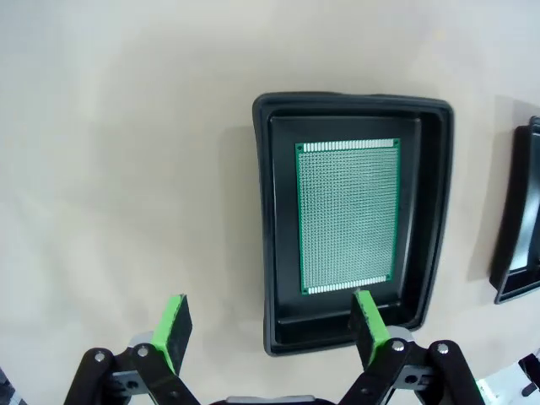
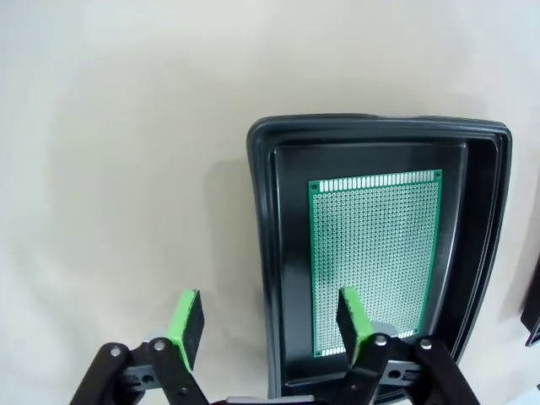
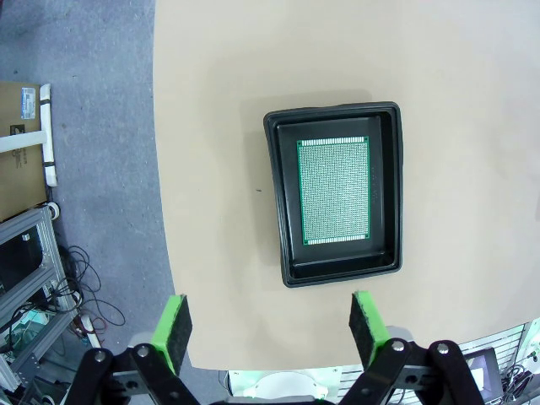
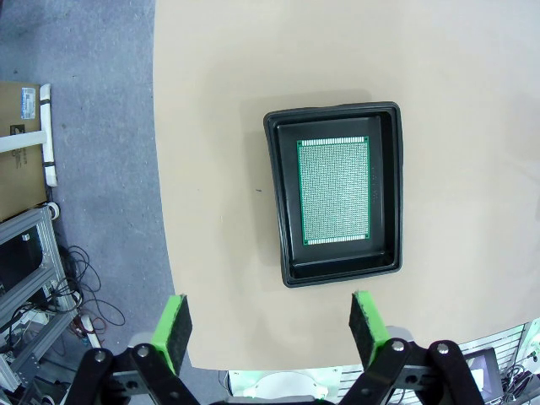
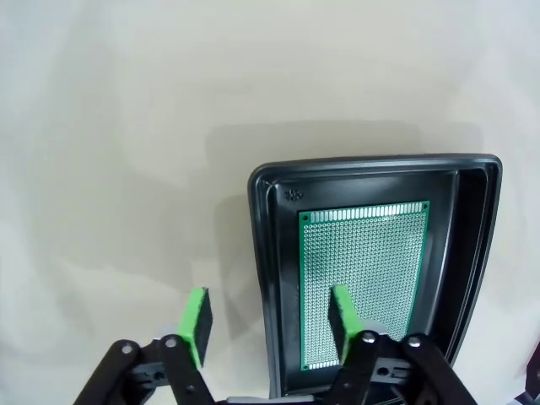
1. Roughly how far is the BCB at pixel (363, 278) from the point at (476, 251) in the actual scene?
0.072 m
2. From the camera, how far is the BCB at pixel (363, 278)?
0.175 m
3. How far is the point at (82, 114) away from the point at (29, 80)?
0.046 m
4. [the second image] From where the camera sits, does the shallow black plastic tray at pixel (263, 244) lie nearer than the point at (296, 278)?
Yes
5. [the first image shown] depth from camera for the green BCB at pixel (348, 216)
0.221 m
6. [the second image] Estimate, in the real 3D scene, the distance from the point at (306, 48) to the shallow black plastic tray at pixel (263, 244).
0.092 m
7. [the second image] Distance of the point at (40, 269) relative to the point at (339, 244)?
0.186 m
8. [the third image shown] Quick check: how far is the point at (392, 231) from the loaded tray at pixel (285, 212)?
0.123 m
